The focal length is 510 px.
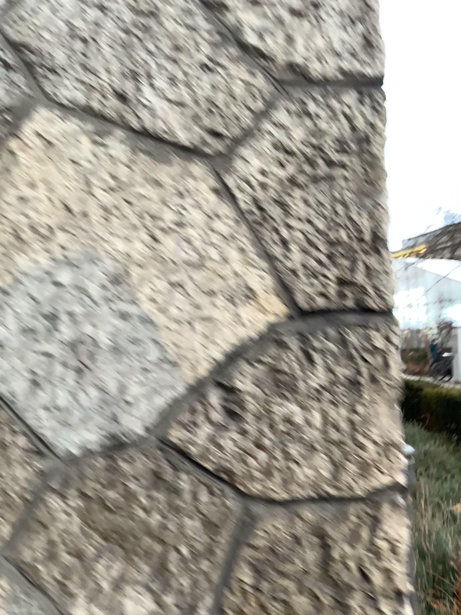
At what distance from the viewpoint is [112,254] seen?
90cm

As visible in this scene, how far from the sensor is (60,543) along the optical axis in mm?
853

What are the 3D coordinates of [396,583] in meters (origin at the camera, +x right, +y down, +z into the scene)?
(0.28, 0.48, 0.87)

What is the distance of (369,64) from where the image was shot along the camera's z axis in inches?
37.4

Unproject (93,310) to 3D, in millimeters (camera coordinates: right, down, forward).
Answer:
(-237, 16, 894)

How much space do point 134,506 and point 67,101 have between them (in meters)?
0.73

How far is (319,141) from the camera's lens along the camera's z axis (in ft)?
3.08

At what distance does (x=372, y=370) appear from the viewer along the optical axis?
0.90 metres

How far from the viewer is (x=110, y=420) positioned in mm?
876

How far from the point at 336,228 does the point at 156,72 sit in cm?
43

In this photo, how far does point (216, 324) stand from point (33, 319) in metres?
0.32

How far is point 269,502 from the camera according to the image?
0.87m

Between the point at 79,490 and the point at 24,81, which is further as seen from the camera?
the point at 24,81

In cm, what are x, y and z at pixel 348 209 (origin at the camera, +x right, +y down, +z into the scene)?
(21, -17, 93)

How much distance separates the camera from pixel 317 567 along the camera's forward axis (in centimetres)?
86

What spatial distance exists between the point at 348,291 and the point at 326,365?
0.45 ft

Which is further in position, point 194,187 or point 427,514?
point 427,514

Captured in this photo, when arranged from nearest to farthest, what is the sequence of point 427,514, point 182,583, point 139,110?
1. point 182,583
2. point 139,110
3. point 427,514

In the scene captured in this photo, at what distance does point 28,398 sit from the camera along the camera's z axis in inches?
34.4

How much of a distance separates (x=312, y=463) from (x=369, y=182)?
0.51m

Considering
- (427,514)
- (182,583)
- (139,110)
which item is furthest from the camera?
(427,514)

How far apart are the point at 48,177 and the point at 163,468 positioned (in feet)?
1.80
